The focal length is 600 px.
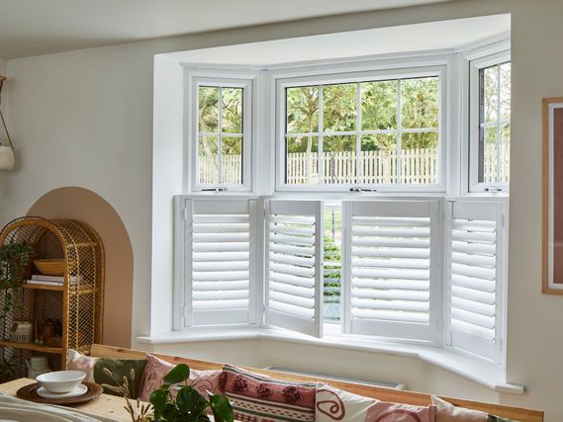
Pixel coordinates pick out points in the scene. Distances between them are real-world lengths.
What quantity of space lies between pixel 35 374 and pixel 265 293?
162cm

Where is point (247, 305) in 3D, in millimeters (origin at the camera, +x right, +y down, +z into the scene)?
(-221, 626, 3977)

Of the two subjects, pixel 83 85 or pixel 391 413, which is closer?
pixel 391 413

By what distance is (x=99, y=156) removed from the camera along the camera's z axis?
400cm

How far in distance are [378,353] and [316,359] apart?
40cm

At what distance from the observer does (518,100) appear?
2845 millimetres

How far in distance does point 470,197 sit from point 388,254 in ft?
1.91

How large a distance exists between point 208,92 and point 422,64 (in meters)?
1.42

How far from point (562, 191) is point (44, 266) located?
3.08 metres

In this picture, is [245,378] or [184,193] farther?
[184,193]

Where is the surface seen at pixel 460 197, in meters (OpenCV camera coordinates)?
(1.00, -0.08, 3.35)

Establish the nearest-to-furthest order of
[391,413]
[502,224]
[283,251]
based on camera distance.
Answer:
[391,413]
[502,224]
[283,251]

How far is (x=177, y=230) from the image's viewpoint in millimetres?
3940

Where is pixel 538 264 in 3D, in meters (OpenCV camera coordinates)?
(1.20, 0.25, 2.80)

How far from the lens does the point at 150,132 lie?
3.82 m

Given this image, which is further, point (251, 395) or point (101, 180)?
point (101, 180)

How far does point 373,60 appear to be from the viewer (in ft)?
12.2

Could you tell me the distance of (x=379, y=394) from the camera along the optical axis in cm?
253

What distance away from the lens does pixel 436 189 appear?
357 centimetres

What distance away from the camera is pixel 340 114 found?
12.8 feet

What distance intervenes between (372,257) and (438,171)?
25.4 inches

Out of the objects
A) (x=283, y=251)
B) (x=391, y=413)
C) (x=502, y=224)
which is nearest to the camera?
(x=391, y=413)

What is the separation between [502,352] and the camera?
10.1 feet
